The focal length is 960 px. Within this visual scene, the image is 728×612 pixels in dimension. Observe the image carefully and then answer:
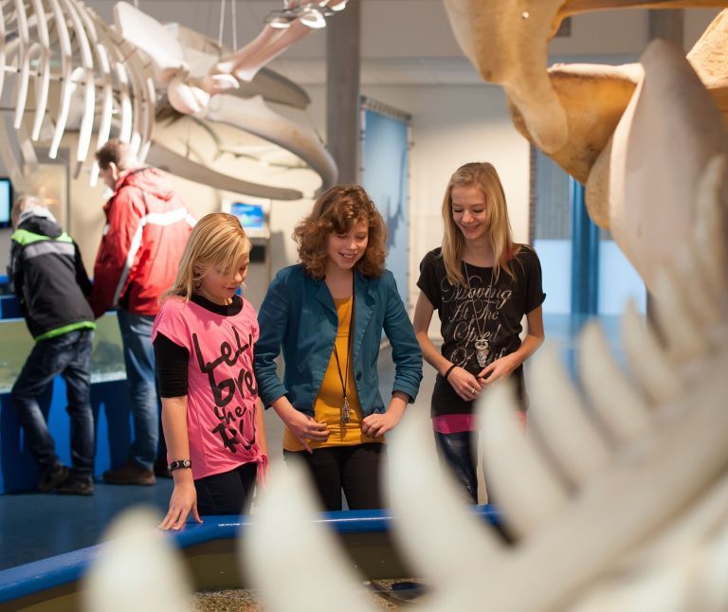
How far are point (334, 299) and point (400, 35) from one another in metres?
7.31

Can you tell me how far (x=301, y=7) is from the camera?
5.18m

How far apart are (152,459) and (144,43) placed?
2.51 meters

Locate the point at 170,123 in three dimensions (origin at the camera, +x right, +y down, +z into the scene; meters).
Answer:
(-1.50, -1.41, 7.44)

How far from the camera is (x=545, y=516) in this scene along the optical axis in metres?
0.54

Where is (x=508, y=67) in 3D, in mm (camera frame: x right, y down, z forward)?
(228, -375, 1516)

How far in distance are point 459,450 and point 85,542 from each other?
177 centimetres

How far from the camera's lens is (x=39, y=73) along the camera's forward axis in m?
5.11

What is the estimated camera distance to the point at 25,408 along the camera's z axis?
441 centimetres

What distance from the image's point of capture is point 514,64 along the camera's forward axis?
4.99 feet

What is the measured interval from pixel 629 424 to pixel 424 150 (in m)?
11.4

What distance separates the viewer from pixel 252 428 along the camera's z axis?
8.22ft

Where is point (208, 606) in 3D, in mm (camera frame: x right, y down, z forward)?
(-387, 747, 2389)

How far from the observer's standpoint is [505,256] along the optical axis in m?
2.73

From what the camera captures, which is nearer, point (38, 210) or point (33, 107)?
point (38, 210)

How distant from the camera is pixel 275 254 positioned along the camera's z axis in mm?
11195

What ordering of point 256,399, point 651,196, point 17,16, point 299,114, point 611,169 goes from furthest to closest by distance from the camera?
point 299,114 > point 17,16 > point 256,399 > point 611,169 > point 651,196

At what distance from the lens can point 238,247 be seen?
2.41 m

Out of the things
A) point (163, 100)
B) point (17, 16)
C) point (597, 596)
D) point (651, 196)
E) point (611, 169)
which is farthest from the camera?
point (163, 100)

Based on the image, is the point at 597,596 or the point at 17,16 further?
the point at 17,16

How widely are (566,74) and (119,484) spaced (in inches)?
140

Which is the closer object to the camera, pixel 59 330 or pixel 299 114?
pixel 59 330

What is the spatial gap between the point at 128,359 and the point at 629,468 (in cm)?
418
